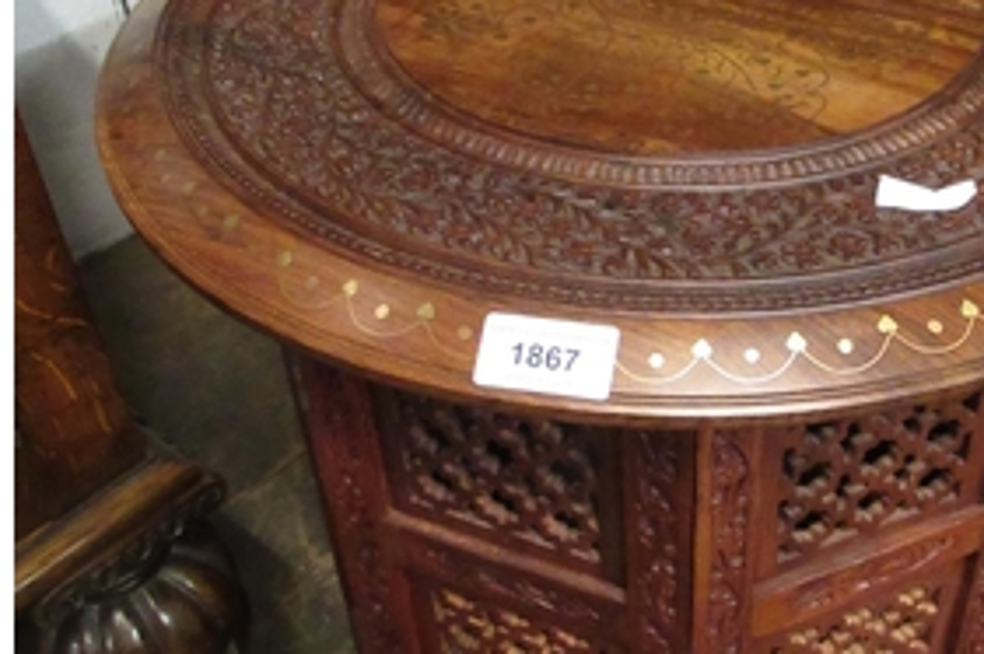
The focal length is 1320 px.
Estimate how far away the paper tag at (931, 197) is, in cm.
65.8
